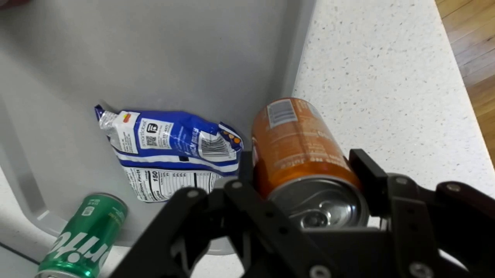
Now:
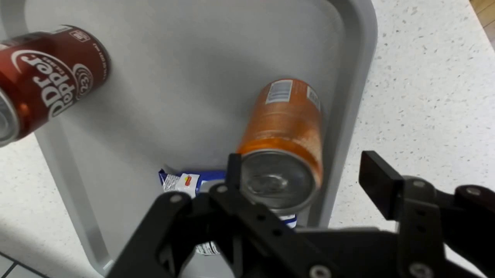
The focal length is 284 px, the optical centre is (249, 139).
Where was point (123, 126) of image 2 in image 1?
[54, 53]
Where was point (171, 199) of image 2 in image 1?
on the gripper
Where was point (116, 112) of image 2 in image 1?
[45, 37]
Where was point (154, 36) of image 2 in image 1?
out of view
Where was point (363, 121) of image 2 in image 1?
[309, 62]
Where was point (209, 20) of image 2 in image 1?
out of view
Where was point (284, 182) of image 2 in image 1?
moved
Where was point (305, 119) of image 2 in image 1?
moved
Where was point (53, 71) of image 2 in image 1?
out of view
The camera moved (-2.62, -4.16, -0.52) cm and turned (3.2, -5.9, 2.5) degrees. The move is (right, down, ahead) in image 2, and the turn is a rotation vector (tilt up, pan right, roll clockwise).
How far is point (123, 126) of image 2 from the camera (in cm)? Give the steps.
Same point in image 1: (54, 53)
Lens distortion: small
Without the rotation = (54, 53) rotated by (-3.2, 5.9, -2.5) degrees = (94, 82)
Disparity in y = 82 - 126 = -44 px
Pixels from centre = 82 - 139 = -57 px
Depth = (focal length · move down - pixels from centre · move ahead) / disparity = (284 · (-4.16) - (-57) · (-0.52)) / (-44) = (-1181.44 - 29.64) / (-44) = -1211.08 / (-44) = 27.5 cm
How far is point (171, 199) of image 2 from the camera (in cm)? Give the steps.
Same point in image 1: it moves with the camera, so can't triangulate
Depth by eye ≈ 11.1 cm
